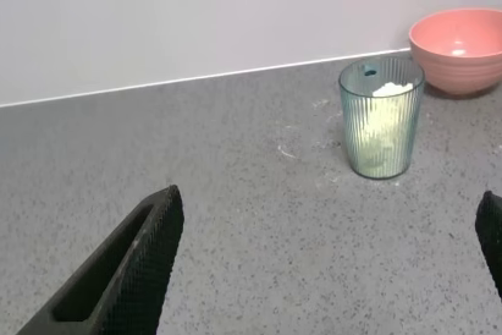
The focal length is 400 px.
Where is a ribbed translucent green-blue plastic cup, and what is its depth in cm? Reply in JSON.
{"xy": [381, 116], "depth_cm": 38.0}
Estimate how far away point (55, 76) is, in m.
0.710
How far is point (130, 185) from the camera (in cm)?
51.1
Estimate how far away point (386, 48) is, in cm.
66.0
